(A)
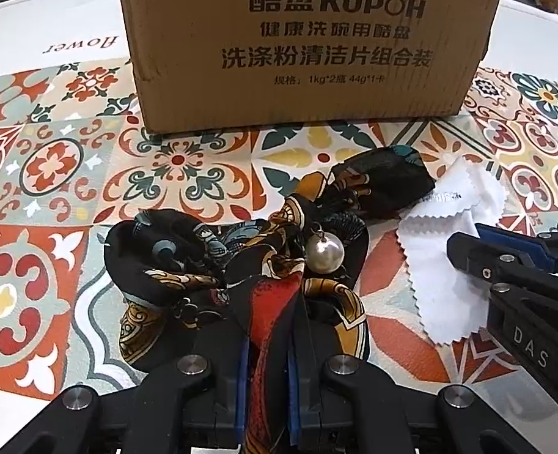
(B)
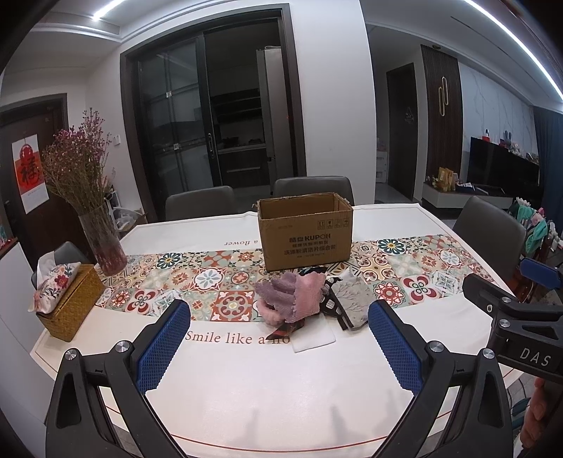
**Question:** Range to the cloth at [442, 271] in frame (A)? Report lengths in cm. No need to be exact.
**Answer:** 18 centimetres.

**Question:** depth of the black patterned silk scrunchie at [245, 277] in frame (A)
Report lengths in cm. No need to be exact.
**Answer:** 11 centimetres.

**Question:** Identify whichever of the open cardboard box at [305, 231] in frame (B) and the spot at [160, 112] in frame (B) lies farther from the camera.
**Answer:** The spot at [160, 112] in frame (B).

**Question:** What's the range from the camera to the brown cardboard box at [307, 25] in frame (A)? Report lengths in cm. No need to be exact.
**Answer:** 18 centimetres.

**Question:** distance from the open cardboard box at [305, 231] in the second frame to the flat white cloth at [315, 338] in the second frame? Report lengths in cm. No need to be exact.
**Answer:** 25 centimetres.

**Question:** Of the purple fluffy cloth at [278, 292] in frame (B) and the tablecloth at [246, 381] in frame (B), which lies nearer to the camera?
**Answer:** The tablecloth.

